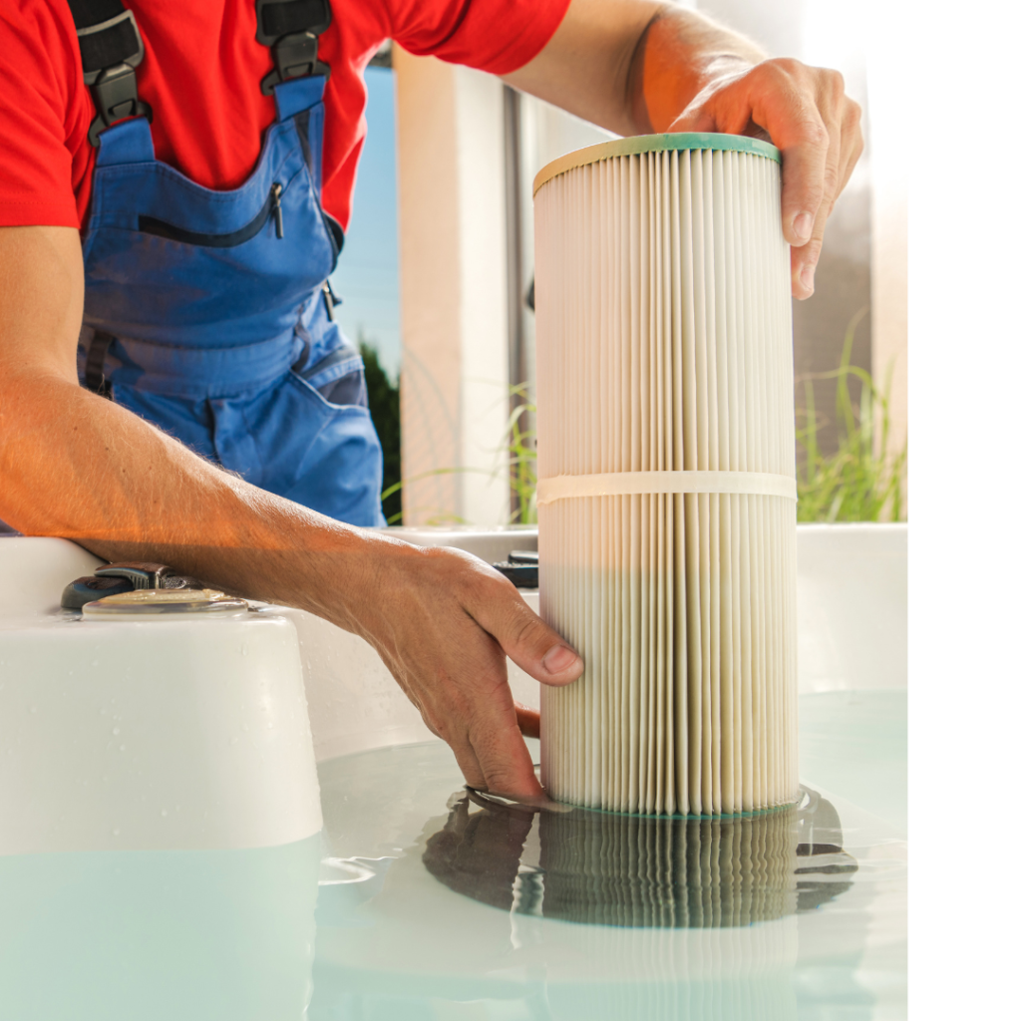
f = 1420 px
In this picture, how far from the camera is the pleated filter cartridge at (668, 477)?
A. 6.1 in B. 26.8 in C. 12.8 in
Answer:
B.
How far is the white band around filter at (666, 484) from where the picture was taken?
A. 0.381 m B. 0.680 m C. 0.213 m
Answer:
B.
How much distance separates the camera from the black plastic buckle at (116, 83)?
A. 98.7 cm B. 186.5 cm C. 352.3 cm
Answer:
A.
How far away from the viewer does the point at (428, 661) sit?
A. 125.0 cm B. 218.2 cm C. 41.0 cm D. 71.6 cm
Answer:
D.
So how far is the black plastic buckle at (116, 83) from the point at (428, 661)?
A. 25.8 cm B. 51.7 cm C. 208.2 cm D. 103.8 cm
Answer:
B.
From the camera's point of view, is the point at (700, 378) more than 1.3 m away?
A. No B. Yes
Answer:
A.
